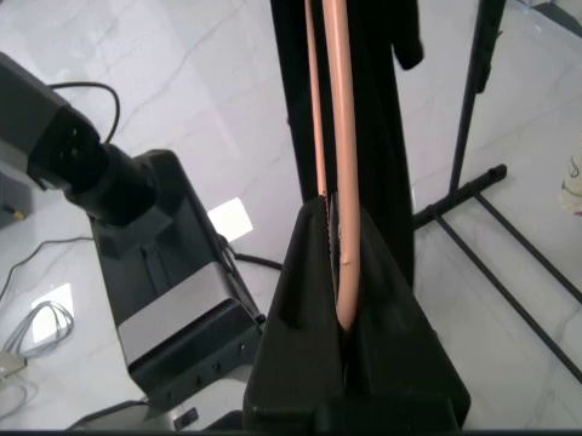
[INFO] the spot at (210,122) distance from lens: 1.629 m
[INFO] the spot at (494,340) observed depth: 0.978 m
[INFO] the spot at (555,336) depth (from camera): 0.947 m
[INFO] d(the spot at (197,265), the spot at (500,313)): 0.876 m
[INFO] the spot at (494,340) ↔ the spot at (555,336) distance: 0.145 m
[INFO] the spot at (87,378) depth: 1.204 m
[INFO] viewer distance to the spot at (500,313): 1.006 m
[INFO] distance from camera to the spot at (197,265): 0.457 m
